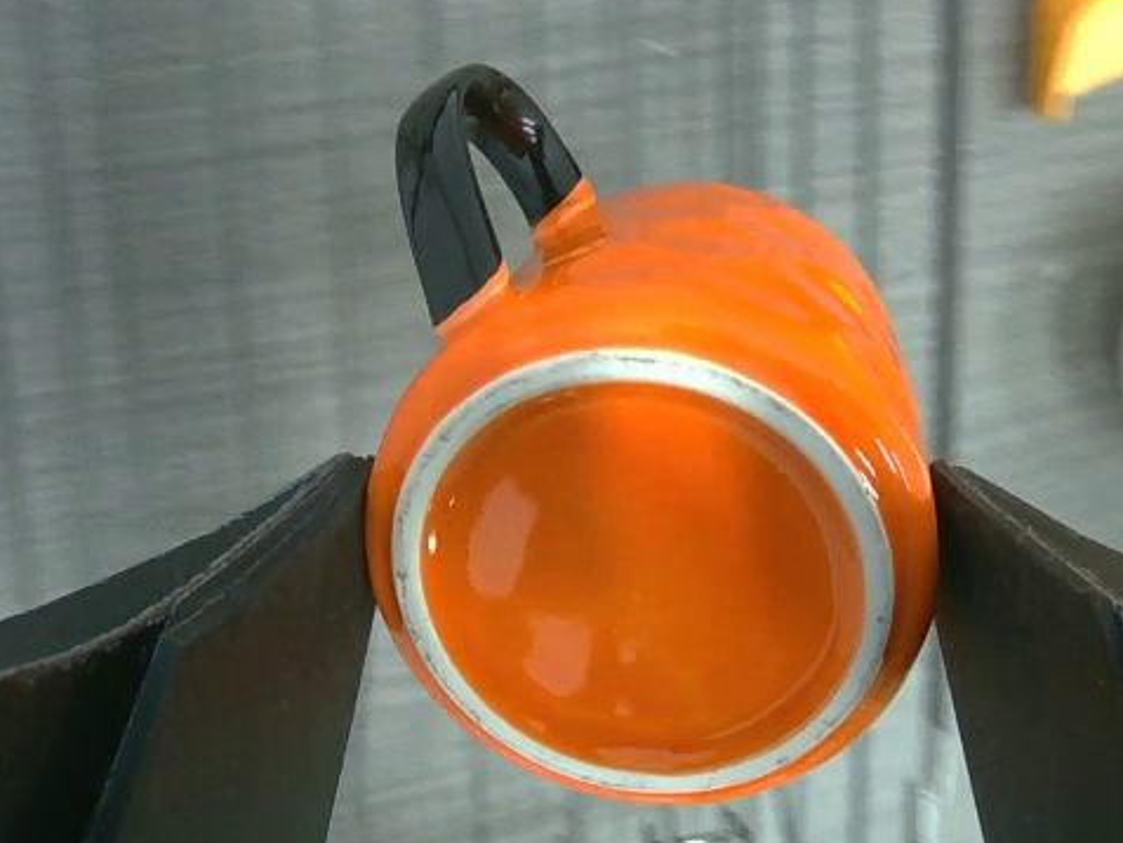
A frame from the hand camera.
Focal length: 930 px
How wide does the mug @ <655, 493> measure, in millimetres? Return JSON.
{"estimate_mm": 72}
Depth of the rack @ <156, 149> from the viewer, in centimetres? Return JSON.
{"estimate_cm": 28.0}
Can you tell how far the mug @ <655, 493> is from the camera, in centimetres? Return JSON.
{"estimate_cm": 12.3}
